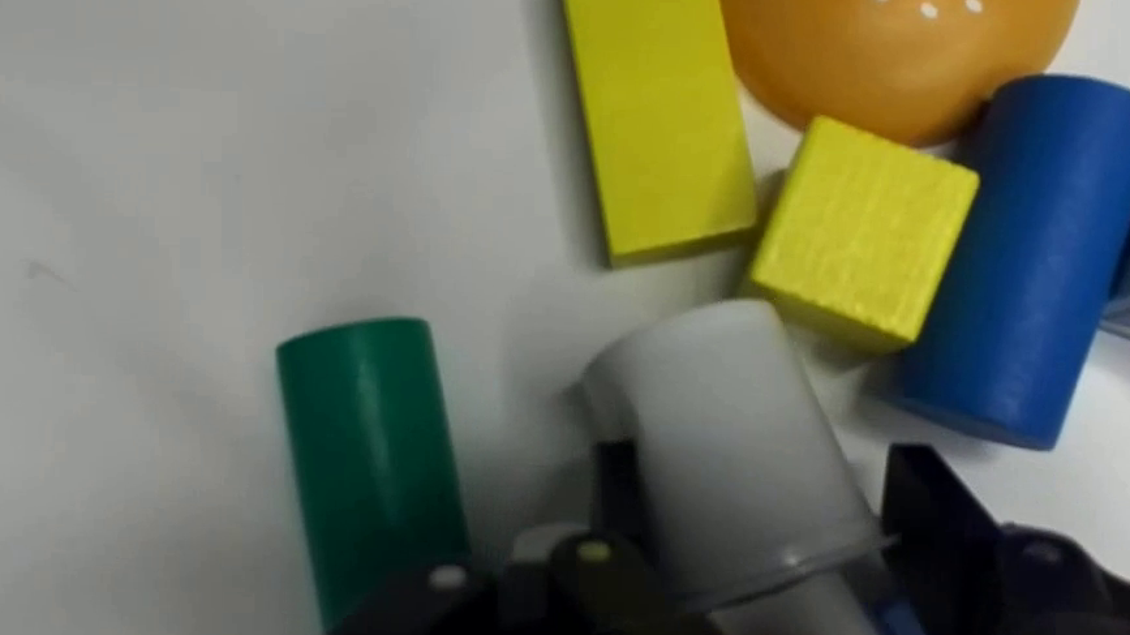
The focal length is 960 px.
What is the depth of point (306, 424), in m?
0.165
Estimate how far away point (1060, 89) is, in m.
0.170
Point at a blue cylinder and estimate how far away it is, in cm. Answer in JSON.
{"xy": [1026, 265], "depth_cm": 16.8}
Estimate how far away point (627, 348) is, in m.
0.165
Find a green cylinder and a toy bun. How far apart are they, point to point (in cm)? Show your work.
Green cylinder: pixel (368, 459), depth ≈ 16.2 cm
Toy bun: pixel (902, 16), depth ≈ 17.9 cm
Difference in the image plane ≈ 12.6 cm
Depth difference = 17.9 − 16.2 = 1.7 cm
Total distance = √(difference in the image plane² + depth difference²) = √(12.6² + 1.7²) = 12.7 cm
